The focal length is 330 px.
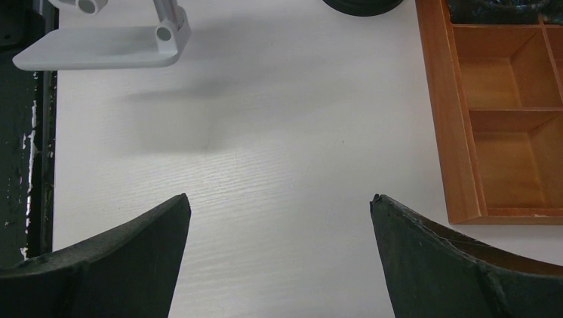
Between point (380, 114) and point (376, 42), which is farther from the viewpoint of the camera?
point (376, 42)

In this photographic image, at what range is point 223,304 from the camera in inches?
10.49

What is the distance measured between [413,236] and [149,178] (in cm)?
25.9

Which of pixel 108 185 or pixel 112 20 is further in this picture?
pixel 112 20

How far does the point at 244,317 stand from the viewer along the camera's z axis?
263 millimetres

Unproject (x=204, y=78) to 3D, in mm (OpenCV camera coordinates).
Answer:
(-79, -82, 335)

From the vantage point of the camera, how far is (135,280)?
9.5 centimetres

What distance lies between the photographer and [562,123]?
10.61 inches

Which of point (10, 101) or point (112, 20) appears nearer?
point (10, 101)

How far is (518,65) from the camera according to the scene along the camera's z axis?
32.1 cm

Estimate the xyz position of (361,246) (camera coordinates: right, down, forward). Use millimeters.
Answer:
(69, 76, 280)

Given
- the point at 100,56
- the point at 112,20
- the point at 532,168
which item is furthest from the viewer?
the point at 112,20

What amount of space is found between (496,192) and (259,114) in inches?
9.03

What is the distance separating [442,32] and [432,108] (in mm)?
69

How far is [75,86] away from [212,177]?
17.7 cm

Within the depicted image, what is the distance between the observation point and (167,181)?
0.301 m

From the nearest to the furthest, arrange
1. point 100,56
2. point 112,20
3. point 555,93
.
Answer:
1. point 100,56
2. point 555,93
3. point 112,20

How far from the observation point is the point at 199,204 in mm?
294

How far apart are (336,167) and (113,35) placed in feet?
0.684

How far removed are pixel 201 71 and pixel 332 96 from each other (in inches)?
5.41

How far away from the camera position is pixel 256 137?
314 millimetres

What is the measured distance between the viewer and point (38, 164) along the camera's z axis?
308 millimetres

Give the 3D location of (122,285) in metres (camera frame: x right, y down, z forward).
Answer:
(-0.043, 0.034, 0.087)
